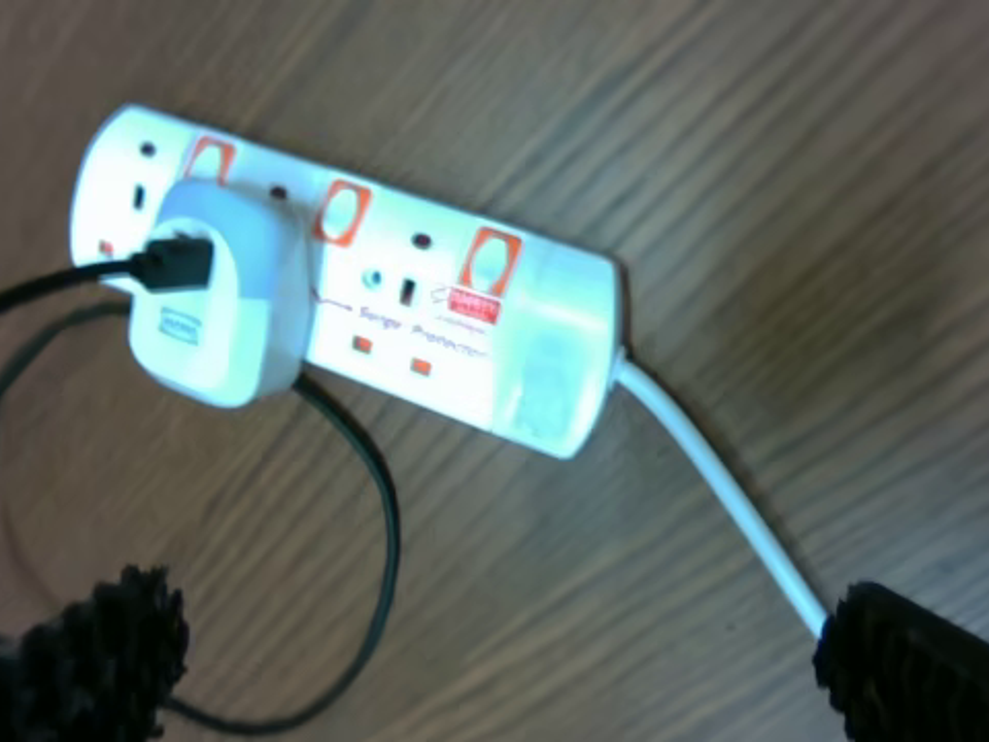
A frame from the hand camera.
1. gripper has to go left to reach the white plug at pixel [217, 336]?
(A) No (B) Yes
B
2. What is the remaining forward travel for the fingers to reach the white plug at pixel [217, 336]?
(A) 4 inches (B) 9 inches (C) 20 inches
A
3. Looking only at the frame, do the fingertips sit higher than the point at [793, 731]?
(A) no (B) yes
B
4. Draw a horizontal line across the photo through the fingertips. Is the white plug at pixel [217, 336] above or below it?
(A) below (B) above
B
